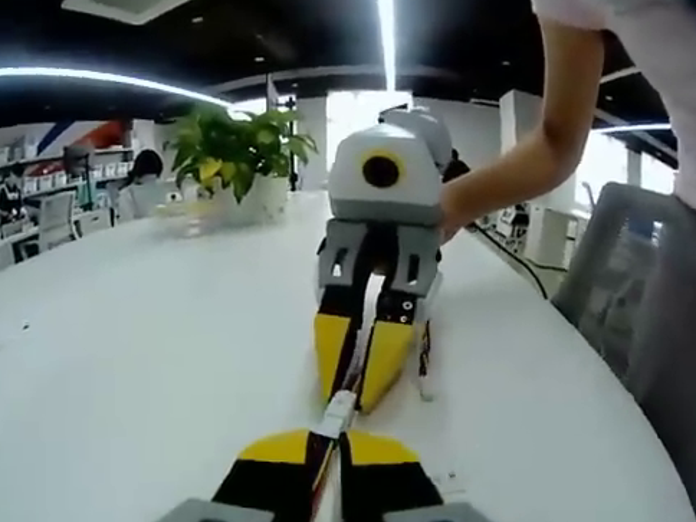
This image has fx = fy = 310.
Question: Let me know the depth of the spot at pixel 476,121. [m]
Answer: 4.527 metres

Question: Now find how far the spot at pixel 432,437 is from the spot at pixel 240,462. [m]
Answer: 0.107 metres

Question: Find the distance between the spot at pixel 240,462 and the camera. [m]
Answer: 0.070 metres

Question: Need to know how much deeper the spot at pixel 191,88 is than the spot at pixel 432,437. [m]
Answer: 3.895 metres

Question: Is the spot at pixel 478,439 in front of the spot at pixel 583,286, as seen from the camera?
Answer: yes

